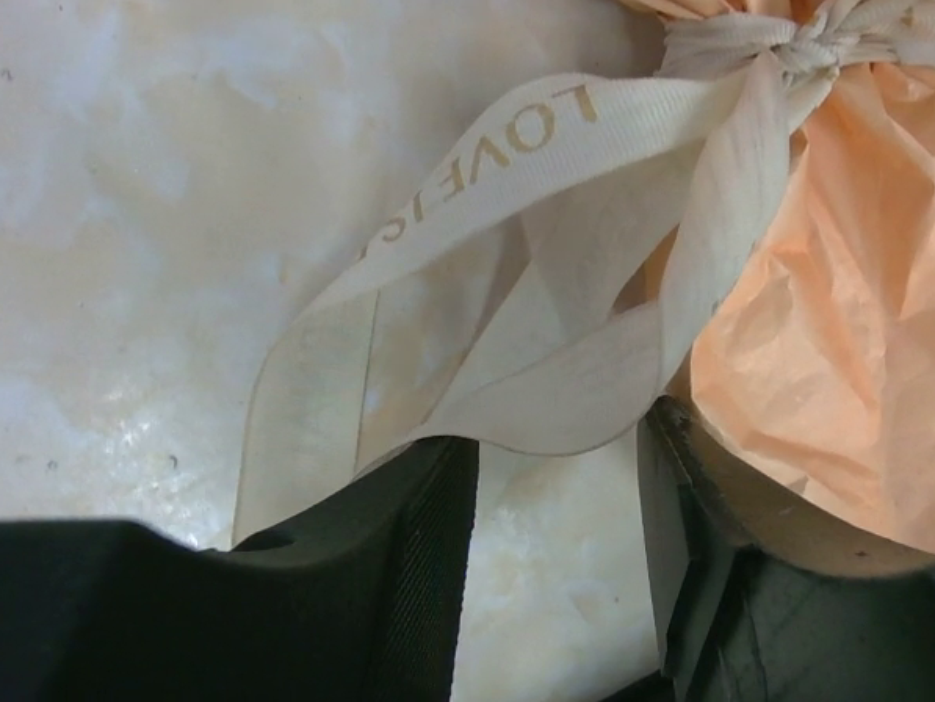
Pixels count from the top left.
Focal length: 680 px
Prompt: Fingertips to the cream ribbon at <570, 364>, what's the distance? Use a full sentence.
Response: Measured at the fingertips, my distance to the cream ribbon at <570, 364> is 3.6 centimeters.

